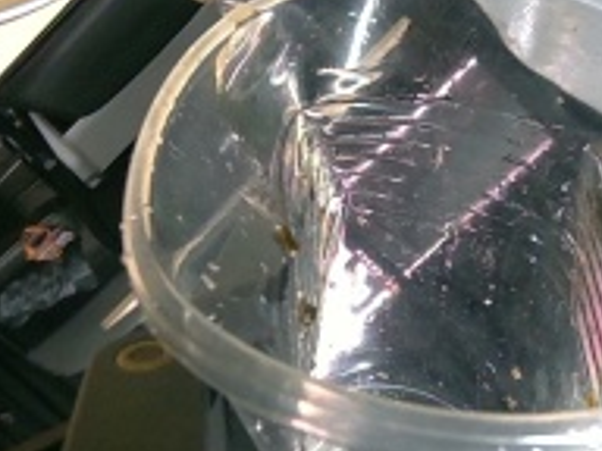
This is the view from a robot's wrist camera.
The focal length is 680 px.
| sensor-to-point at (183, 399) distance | 2.8 in |
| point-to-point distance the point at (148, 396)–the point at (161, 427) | 0.2 in |
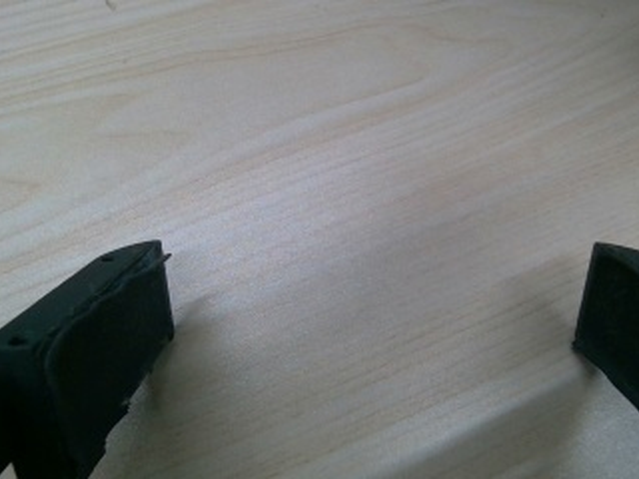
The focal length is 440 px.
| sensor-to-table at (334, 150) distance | 4.7 in |
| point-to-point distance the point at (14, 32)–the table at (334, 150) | 4.6 in |
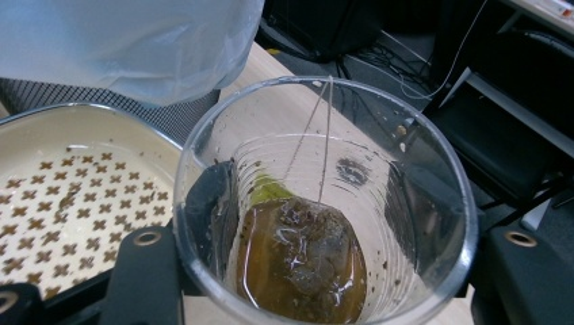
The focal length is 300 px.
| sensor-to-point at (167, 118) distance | 9.1 in |
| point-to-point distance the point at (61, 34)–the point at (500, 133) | 49.4 in |
